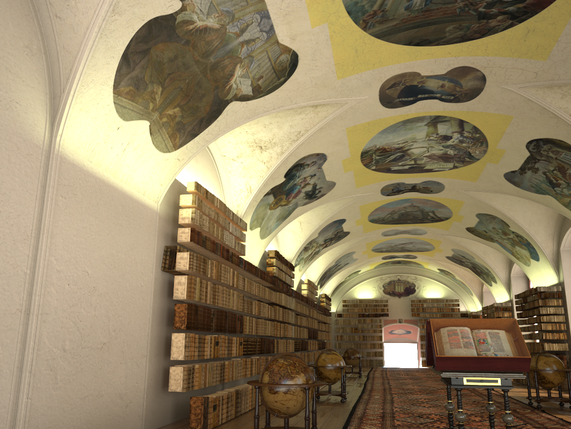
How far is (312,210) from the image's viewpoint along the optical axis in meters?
20.1

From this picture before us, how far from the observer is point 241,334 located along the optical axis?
48.7 ft

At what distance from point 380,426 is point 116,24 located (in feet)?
27.4

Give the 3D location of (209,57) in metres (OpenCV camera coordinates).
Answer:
(-1.27, -2.80, 8.32)

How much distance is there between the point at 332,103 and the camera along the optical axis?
11.7 m

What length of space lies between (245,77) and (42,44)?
3.78 meters

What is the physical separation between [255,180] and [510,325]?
319 inches

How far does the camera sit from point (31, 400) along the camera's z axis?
5946 millimetres

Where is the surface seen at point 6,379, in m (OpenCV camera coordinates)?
(-3.21, 1.78, 5.69)

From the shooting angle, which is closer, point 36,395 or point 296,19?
point 36,395

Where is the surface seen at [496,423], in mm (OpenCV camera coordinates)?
(4320, 4082, 10145)

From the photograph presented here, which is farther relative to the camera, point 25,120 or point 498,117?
point 498,117

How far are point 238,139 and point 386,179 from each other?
23.8ft

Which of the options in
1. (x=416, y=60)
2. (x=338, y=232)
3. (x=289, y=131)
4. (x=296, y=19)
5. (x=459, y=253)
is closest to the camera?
(x=296, y=19)

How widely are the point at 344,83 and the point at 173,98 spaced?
14.0ft

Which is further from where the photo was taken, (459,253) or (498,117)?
(459,253)

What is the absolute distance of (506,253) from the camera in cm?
2334

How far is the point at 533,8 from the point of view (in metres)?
8.70

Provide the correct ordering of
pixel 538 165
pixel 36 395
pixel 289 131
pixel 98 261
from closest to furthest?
1. pixel 36 395
2. pixel 98 261
3. pixel 289 131
4. pixel 538 165

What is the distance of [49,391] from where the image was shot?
20.6ft

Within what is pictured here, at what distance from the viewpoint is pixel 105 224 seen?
7.69 meters

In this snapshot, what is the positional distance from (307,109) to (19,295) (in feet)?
25.8

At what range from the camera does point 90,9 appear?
6.31 metres
